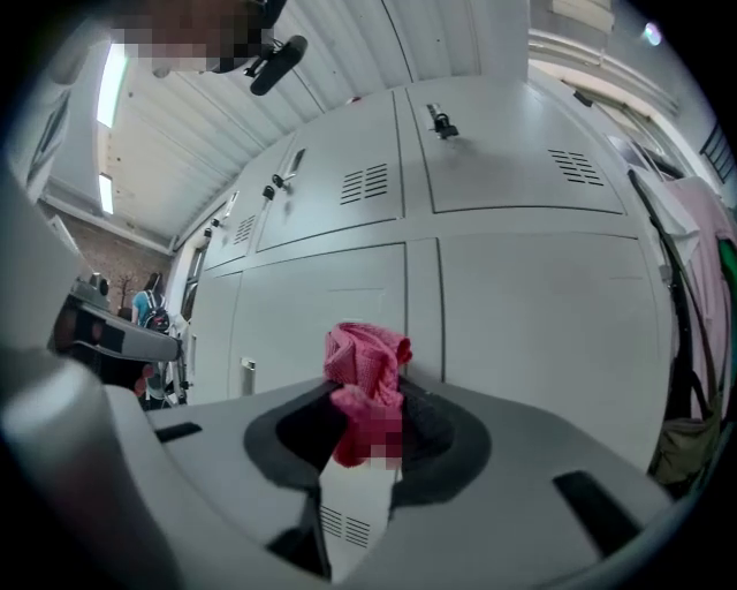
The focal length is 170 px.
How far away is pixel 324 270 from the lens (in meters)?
0.199

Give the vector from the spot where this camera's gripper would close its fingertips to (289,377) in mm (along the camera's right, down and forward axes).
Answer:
(-87, 48, 76)

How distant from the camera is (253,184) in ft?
1.245

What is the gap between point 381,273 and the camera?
0.170m

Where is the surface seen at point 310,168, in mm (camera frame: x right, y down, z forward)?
(-112, -233, 279)

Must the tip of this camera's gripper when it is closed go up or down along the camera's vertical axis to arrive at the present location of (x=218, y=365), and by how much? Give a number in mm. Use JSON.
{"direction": "down", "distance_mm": 87}

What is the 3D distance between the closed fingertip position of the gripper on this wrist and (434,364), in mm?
65

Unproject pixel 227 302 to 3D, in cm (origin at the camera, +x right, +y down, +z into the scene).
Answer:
(-27.2, 2.0, 27.9)

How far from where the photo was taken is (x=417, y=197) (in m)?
0.176

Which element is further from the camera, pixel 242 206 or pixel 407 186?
pixel 242 206

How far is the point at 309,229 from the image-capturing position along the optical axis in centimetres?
23.0

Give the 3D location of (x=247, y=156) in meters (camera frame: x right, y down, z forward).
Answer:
(-1.206, -1.340, 1.239)

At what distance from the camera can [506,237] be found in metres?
0.131

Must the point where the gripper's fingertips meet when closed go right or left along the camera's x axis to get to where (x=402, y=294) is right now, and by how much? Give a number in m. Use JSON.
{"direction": "right", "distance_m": 0.037}

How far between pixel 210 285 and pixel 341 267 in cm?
38.7

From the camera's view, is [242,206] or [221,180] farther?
[221,180]

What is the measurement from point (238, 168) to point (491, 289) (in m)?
2.341

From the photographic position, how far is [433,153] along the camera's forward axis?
18.4 cm

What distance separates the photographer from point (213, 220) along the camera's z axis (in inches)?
14.69

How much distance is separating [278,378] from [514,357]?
24.7 centimetres

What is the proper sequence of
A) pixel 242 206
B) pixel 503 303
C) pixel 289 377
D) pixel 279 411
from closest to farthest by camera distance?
1. pixel 279 411
2. pixel 503 303
3. pixel 289 377
4. pixel 242 206

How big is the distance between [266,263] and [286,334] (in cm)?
12.6

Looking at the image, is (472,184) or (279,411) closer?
(279,411)

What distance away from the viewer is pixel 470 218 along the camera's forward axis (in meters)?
0.148

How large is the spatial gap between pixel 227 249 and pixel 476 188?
0.486 meters

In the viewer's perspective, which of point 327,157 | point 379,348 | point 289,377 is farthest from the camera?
point 327,157

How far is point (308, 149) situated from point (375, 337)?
16.86 inches
